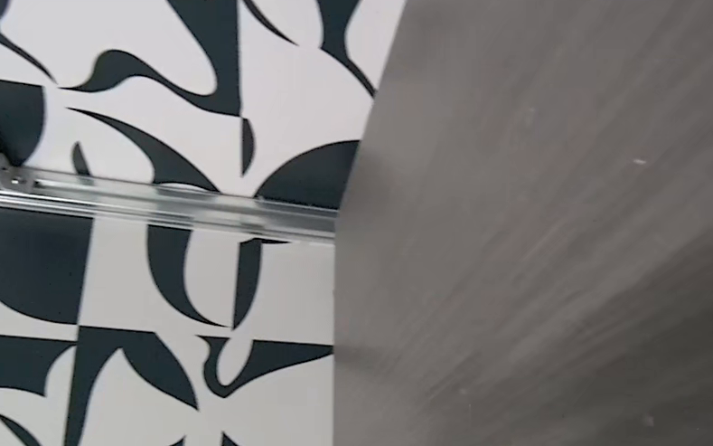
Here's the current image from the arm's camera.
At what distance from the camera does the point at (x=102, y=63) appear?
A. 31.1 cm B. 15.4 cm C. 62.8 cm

C

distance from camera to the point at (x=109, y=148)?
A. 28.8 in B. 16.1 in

A

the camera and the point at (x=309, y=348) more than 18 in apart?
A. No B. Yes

B

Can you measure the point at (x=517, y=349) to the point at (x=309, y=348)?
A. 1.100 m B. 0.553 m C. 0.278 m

B

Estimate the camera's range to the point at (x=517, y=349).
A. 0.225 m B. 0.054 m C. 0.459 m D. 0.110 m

A

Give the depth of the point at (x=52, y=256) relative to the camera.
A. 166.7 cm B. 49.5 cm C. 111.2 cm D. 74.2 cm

D

